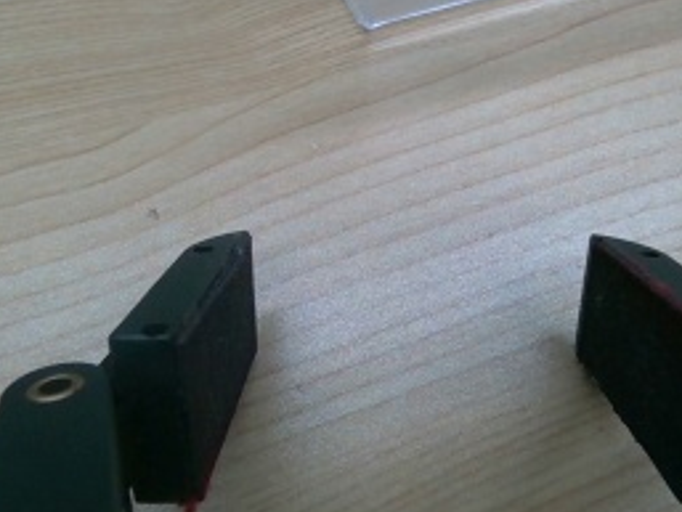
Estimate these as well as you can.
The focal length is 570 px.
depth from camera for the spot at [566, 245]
It's roughly 11.6 cm from the lens.
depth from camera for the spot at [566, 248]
It's roughly 11.5 cm from the lens.
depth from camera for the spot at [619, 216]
It's roughly 11.9 cm from the lens.
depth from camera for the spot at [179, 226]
It's roughly 12.1 cm from the lens.
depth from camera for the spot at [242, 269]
It's roughly 8.4 cm from the lens.
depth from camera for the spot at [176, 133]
It's roughly 13.3 cm from the lens.
